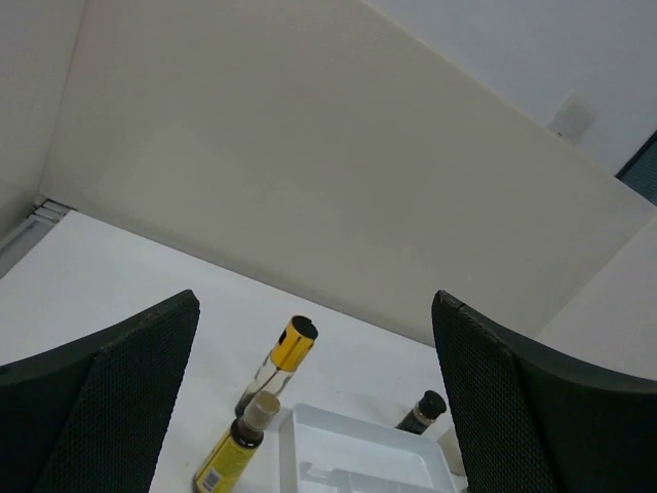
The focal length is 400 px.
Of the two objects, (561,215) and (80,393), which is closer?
(80,393)

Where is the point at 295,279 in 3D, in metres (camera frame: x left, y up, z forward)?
(0.074, -0.065, 0.892)

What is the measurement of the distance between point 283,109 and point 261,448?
0.529 m

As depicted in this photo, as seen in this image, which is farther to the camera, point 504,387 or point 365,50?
point 365,50

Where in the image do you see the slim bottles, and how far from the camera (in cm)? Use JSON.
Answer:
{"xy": [287, 354], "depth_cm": 48.9}

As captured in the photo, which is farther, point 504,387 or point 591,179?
point 591,179

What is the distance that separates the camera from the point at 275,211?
2.615 ft

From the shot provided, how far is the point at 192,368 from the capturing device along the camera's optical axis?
1.865 feet

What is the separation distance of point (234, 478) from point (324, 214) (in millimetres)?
512

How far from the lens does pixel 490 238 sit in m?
0.896

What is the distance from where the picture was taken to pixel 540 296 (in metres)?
1.014

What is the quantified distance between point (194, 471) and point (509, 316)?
875 mm

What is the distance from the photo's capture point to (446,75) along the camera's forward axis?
2.276 ft

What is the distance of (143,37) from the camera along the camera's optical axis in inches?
23.99

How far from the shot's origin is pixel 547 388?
6.8cm

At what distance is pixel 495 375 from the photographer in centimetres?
9.0

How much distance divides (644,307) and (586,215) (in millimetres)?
236

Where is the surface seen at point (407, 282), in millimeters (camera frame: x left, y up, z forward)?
(-182, -76, 937)
